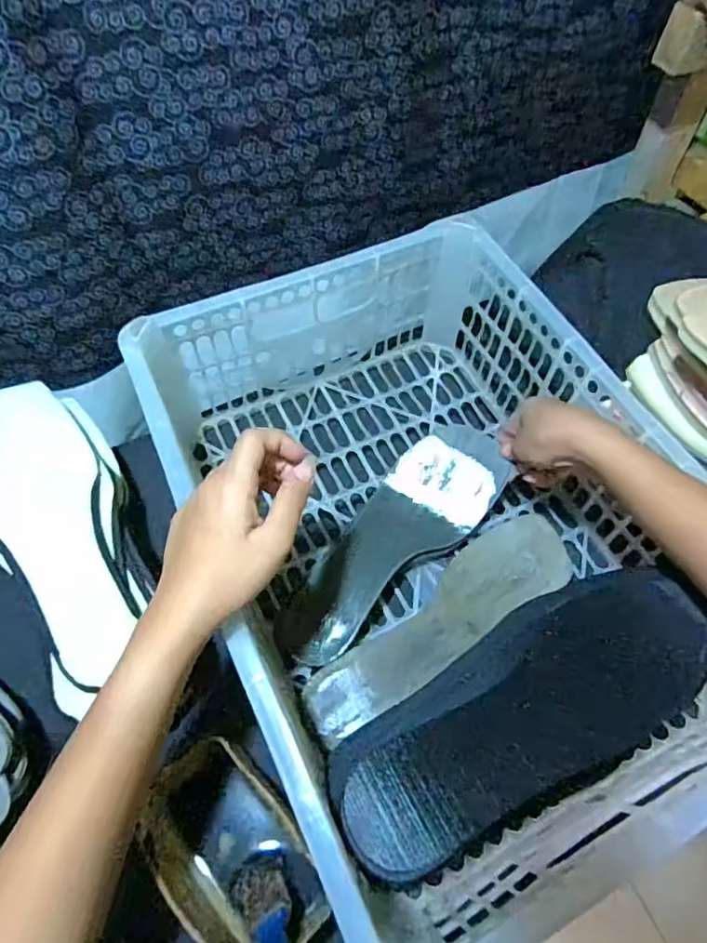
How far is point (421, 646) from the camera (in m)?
0.440
